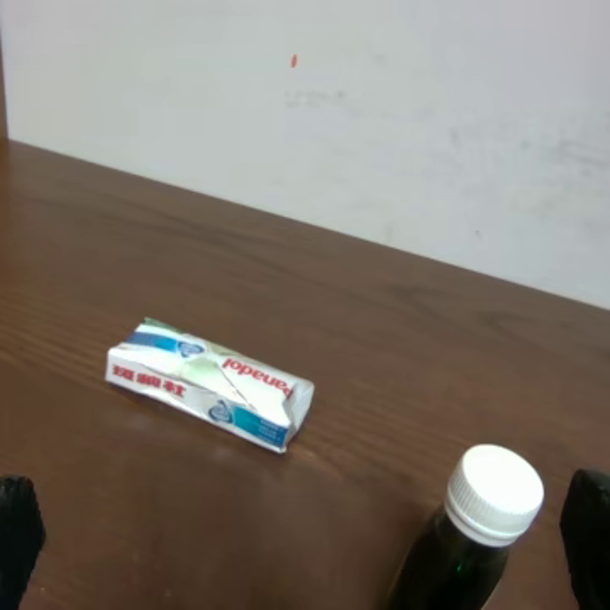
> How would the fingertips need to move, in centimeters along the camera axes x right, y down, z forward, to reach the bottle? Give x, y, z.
(5.9, 5.5, 9.5)
